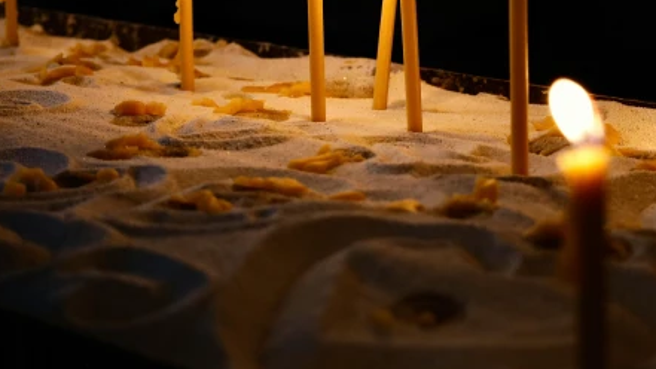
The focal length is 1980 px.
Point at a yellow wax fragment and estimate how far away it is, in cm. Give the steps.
Pixel: (271, 185)
Endpoints: (232, 182), (308, 189)
Size in pixels = √((308 - 232)² + (189 - 182)²) = 76 px
True size ≈ 3.4 cm
Depth = focal length · true size / size in pixels = 1980 · 3.4 / 76 = 88.6 cm
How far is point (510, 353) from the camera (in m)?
0.70
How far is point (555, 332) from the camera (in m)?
0.72
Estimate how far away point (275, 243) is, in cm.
79.7
